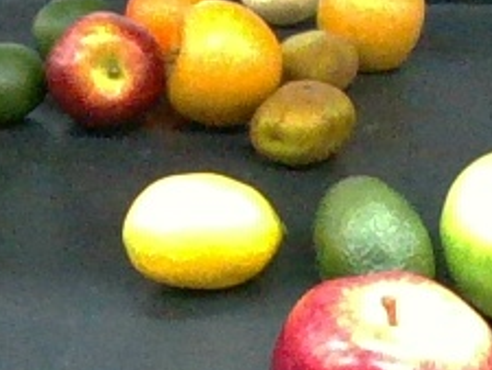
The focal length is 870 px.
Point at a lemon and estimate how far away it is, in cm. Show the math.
Pixel: (202, 228)
Opposite edges: (123, 230), (283, 230)
Size in pixels = 283 − 123 = 160 px
Actual size ≈ 8.3 cm
Distance = focal length × actual size ÷ size in pixels = 870 × 8.3 ÷ 160 = 45.1 cm
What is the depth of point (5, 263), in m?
0.48
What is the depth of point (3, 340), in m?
0.42
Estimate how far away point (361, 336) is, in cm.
30.6
